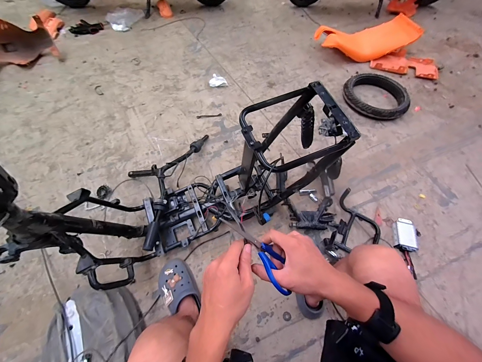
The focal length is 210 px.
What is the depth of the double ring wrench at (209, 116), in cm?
117.9
